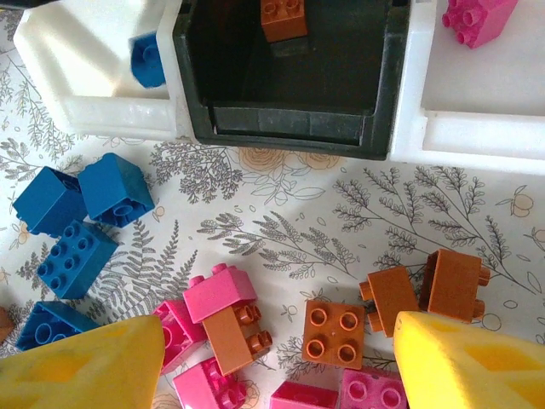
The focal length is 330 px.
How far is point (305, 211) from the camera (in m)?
0.218
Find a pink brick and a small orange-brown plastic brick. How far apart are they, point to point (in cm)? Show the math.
Pink brick: pixel (201, 387), depth ≈ 17.5 cm
Small orange-brown plastic brick: pixel (334, 325), depth ≈ 17.8 cm
Difference in the image plane ≈ 7.8 cm
Depth difference = 17.8 − 17.5 = 0.3 cm
Distance = √(difference in the image plane² + depth difference²) = √(7.8² + 0.3²) = 7.8 cm
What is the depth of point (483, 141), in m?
0.164
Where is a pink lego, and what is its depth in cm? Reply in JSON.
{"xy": [478, 21], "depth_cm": 19.7}
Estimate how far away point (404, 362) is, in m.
0.088
